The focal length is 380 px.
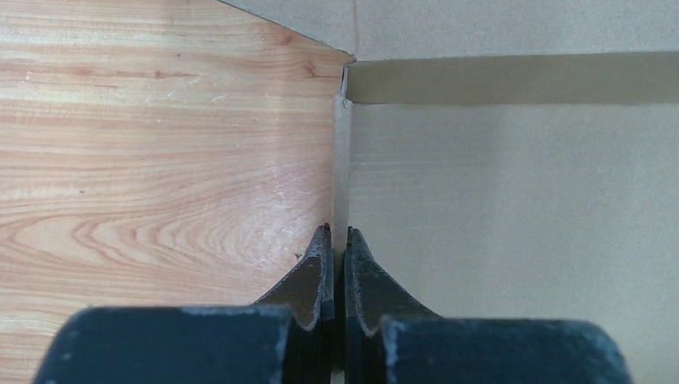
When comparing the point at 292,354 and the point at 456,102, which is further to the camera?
the point at 456,102

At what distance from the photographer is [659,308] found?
18.7 centimetres

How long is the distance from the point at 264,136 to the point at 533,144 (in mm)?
133

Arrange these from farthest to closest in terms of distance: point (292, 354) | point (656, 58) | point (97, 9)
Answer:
point (97, 9), point (656, 58), point (292, 354)

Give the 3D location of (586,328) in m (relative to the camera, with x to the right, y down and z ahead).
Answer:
(0.022, 0.012, 0.033)

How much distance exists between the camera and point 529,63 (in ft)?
0.532

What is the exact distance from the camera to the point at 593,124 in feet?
0.598

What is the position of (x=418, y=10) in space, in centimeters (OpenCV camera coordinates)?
(3.8, -8.8, 18.3)

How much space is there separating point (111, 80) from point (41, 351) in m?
0.145

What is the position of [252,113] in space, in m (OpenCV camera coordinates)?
(-0.044, -0.040, 0.192)

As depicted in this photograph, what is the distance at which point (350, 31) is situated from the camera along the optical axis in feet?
0.608

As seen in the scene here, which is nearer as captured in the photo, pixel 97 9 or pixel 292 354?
pixel 292 354

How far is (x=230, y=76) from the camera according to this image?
0.192 meters

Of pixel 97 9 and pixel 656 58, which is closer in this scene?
pixel 656 58

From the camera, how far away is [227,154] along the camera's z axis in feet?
0.634

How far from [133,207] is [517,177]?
19.2 centimetres

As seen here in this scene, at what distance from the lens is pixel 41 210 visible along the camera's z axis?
0.639 ft

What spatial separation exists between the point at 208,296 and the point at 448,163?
138 mm

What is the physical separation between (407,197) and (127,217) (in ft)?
0.465

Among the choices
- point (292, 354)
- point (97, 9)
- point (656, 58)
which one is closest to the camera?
point (292, 354)

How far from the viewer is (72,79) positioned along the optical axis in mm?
192

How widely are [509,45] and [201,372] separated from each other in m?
0.189

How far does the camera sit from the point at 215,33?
0.625ft
